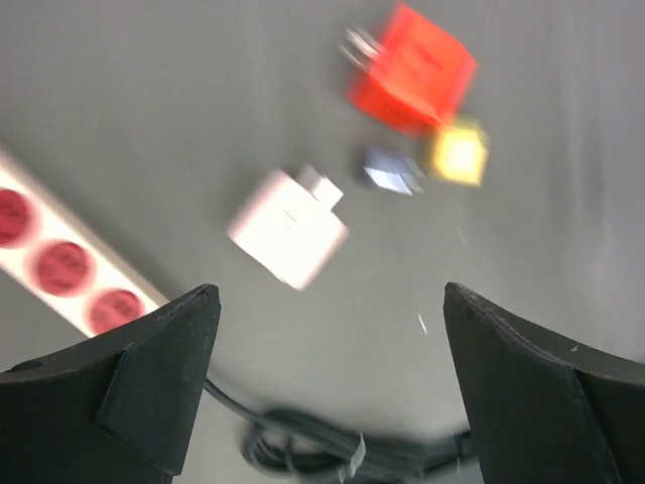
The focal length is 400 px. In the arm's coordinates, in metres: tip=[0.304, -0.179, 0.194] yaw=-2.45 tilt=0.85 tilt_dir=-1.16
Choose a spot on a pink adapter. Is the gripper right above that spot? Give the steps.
Pink adapter: pixel (289, 227)
Where the gripper would land: (278, 259)
Error right in the picture ≈ 0.008 m
Error up in the picture ≈ 0.022 m
Picture right, in the arm's axes = (cos(yaw), sin(yaw)) = (cos(-2.45), sin(-2.45)) = (-0.770, -0.638)
Picture up, in the arm's axes = (-sin(yaw), cos(yaw)) = (0.638, -0.770)
Move = error right · picture right + error up · picture up = 0.008 · (-0.770, -0.638) + 0.022 · (0.638, -0.770) = (0.008, -0.022) m
Target = tip + move = (0.304, -0.179) + (0.008, -0.022) = (0.312, -0.201) m
Length of the move = √(0.008² + (-0.022)²) = 0.023 m
Lined up (within 0.02 m)? 0.023 ≥ 0.02, so no
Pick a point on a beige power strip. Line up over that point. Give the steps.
Beige power strip: pixel (60, 267)
Where the gripper would land: (278, 259)
Error right in the picture ≈ -0.138 m
Error up in the picture ≈ -0.002 m
Picture right, in the arm's axes = (cos(yaw), sin(yaw)) = (cos(-2.45), sin(-2.45)) = (-0.770, -0.638)
Picture up, in the arm's axes = (-sin(yaw), cos(yaw)) = (0.638, -0.770)
Move = error right · picture right + error up · picture up = -0.138 · (-0.770, -0.638) + (-0.002) · (0.638, -0.770) = (0.105, 0.090) m
Target = tip + move = (0.304, -0.179) + (0.105, 0.090) = (0.409, -0.089) m
Length of the move = √(0.105² + 0.090²) = 0.138 m
Lined up to begin with (within 0.02 m)? 0.138 ≥ 0.02, so no
